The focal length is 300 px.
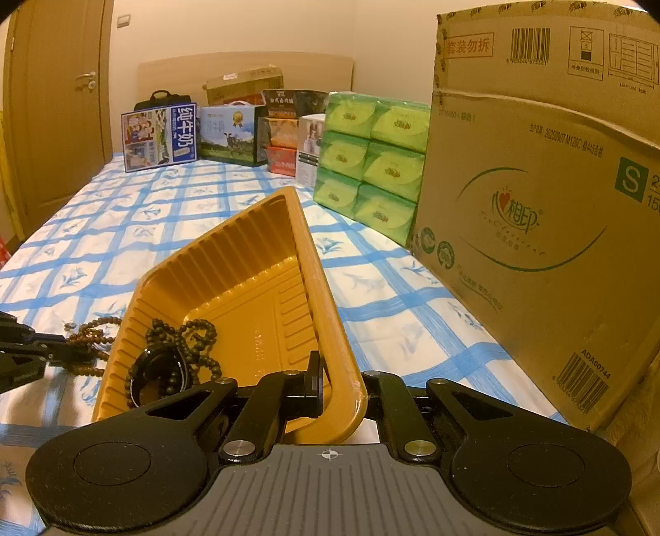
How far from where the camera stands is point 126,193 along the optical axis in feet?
2.29

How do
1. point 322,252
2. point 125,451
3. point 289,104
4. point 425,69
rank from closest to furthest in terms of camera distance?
1. point 125,451
2. point 322,252
3. point 289,104
4. point 425,69

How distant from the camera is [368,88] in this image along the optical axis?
1583 millimetres

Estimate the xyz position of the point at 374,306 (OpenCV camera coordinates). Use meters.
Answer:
(0.055, 0.027, 0.381)

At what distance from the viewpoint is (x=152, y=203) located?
2.061 feet

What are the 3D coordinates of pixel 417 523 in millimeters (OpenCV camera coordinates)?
(13, 37, 36)

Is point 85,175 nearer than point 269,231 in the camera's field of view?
No

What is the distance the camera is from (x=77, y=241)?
1.524 feet

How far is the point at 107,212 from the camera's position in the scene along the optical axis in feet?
1.91

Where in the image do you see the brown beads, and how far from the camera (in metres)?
(91,338), 0.277 metres

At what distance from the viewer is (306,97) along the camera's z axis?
0.73 metres

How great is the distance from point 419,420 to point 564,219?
0.882 ft

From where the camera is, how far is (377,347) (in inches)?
12.72

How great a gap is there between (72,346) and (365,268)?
0.40 meters

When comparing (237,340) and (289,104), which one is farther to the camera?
(289,104)

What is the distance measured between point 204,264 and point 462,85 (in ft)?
1.28

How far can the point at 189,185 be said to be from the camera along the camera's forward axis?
29.38 inches

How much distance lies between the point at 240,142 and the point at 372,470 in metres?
1.03
